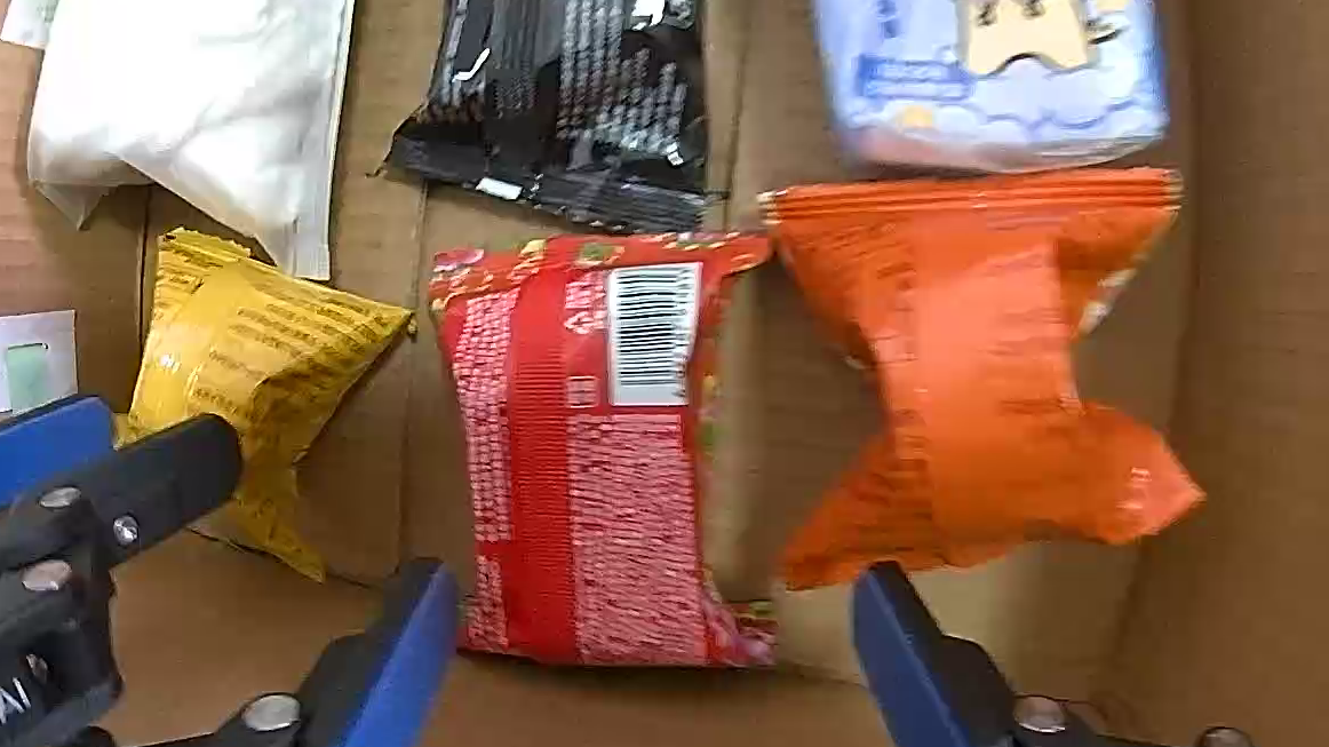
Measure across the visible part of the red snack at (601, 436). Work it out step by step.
Actual size ≈ 9.4 cm
Opposite edges: (601, 237), (601, 666)
Size in pixels = 666 − 237 = 429 px
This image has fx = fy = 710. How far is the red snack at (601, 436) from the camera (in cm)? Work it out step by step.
Distance from the camera = focal length × actual size / size in pixels = 710 × 9.4 / 429 = 15.6 cm
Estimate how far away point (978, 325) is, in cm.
10.6
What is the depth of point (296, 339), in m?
0.15
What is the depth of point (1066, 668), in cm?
13.9
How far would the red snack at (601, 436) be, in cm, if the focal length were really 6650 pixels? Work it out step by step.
Distance from the camera = focal length × actual size / size in pixels = 6650 × 9.4 / 429 = 145.7 cm
